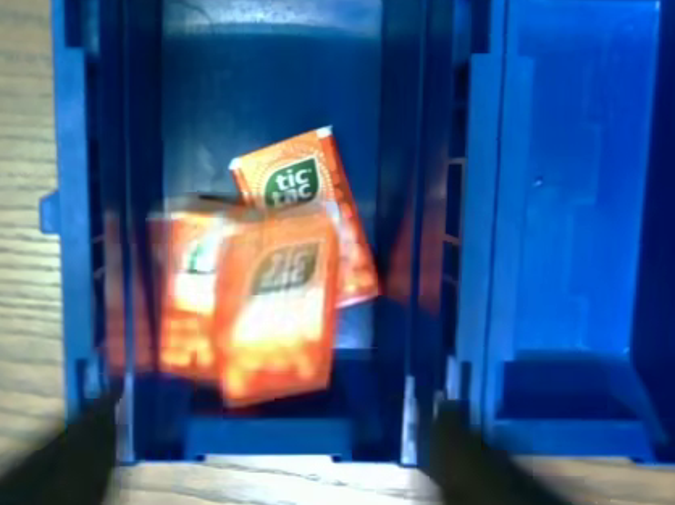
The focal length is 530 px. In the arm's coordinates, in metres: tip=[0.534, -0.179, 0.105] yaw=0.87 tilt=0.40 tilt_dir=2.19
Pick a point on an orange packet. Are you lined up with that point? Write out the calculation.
Orange packet: at (280, 265)
Going straight down, the gripper lands at: (256, 331)
Error right in the picture ≈ 0.007 m
Error up in the picture ≈ 0.020 m
Picture right, in the arm's axes = (cos(yaw), sin(yaw)) = (cos(0.87), sin(0.87)) = (0.645, 0.764)
Picture up, in the arm's axes = (-sin(yaw), cos(yaw)) = (-0.764, 0.645)
Move = error right × picture right + error up × picture up = 0.007 × (0.645, 0.764) + 0.020 × (-0.764, 0.645) = (-0.011, 0.018) m
New position = tip + move = (0.534, -0.179) + (-0.011, 0.018) = (0.523, -0.161) m
Distance to move = √((-0.011)² + 0.018²) = 0.021 m
Lined up (within 0.02 m)? 0.021 ≥ 0.02, so no
